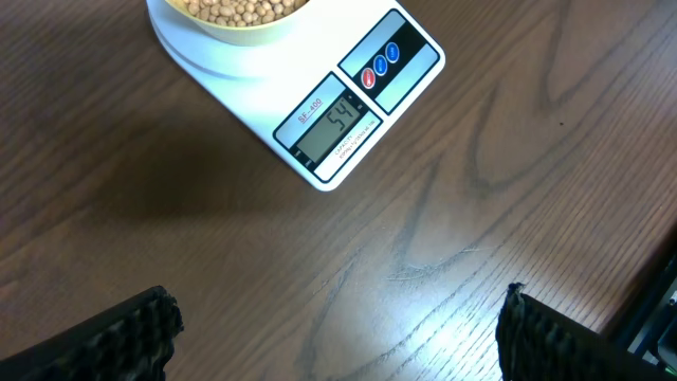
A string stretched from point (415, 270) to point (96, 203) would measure 25.2 cm.
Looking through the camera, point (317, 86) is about 25.9 cm away.
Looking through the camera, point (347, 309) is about 26.8 cm away.
